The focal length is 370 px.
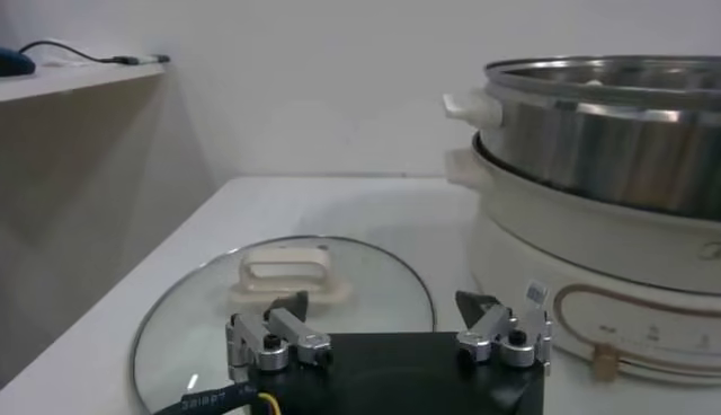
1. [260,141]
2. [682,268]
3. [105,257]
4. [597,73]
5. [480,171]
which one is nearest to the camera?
[682,268]

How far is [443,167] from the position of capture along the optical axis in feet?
2.24

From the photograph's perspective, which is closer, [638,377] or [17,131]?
[638,377]

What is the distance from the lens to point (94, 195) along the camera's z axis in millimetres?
758

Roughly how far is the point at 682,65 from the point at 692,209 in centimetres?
28.6

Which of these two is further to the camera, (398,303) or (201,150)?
(201,150)

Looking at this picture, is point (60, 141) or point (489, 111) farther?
point (60, 141)

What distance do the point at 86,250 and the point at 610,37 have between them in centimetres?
109.4

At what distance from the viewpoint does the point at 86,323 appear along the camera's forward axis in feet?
1.20

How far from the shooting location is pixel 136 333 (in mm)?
347

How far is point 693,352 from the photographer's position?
25.8cm

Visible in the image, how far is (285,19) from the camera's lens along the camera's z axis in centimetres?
59.5

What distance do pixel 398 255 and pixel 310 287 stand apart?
146 millimetres

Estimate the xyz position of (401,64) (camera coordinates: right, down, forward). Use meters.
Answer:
(0.062, -0.242, 0.612)

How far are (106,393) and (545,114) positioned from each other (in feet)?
1.31

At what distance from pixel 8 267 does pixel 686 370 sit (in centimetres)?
121.7

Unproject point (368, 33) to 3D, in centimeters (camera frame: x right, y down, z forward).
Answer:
(0.8, -28.6, 59.5)

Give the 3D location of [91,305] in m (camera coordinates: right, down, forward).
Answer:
(-0.668, 0.230, 0.898)

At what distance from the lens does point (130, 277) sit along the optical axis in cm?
43.2

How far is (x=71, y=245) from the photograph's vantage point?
0.82 meters

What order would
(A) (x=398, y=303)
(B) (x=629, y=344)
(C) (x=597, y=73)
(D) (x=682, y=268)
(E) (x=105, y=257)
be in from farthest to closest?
(E) (x=105, y=257) → (C) (x=597, y=73) → (A) (x=398, y=303) → (B) (x=629, y=344) → (D) (x=682, y=268)

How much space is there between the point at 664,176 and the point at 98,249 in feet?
3.23

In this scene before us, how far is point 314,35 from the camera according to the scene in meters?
0.60
